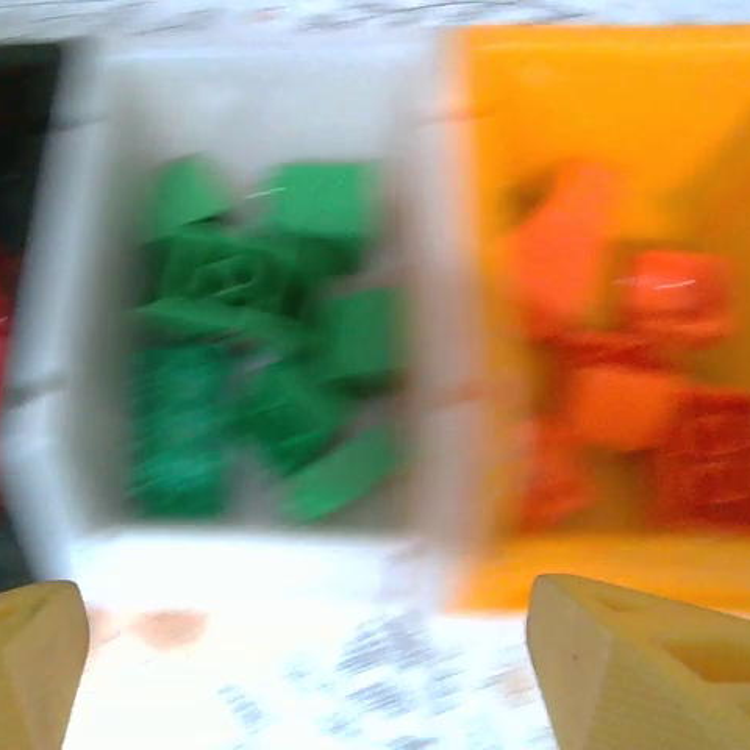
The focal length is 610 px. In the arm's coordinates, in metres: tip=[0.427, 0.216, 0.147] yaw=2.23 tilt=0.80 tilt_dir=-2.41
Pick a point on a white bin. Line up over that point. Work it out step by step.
White bin: at (264, 547)
Going straight down, the gripper lands at: (328, 604)
Offset right in the picture ≈ -0.018 m
Offset up in the picture ≈ 0.015 m
Picture right, in the arm's axes = (cos(yaw), sin(yaw)) = (cos(2.23), sin(2.23)) = (-0.612, 0.790)
Picture up, in the arm's axes = (-sin(yaw), cos(yaw)) = (-0.790, -0.612)
Move = offset right · picture right + offset up · picture up = -0.018 · (-0.612, 0.790) + 0.015 · (-0.790, -0.612) = (-0.001, -0.023) m
New position = tip + move = (0.427, 0.216) + (-0.001, -0.023) = (0.426, 0.193) m
Length of the move = √((-0.001)² + (-0.023)²) = 0.023 m
Already lined up (within 0.02 m)? 0.023 ≥ 0.02, so no
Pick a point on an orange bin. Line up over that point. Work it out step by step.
Orange bin: at (749, 125)
Going straight down, the gripper lands at: (328, 604)
Offset right in the picture ≈ 0.146 m
Offset up in the picture ≈ 0.148 m
Picture right, in the arm's axes = (cos(yaw), sin(yaw)) = (cos(2.23), sin(2.23)) = (-0.612, 0.790)
Picture up, in the arm's axes = (-sin(yaw), cos(yaw)) = (-0.790, -0.612)
Move = offset right · picture right + offset up · picture up = 0.146 · (-0.612, 0.790) + 0.148 · (-0.790, -0.612) = (-0.206, 0.025) m
New position = tip + move = (0.427, 0.216) + (-0.206, 0.025) = (0.221, 0.241) m
Length of the move = √((-0.206)² + 0.025²) = 0.208 m
Already lined up (within 0.02 m)? 0.208 ≥ 0.02, so no
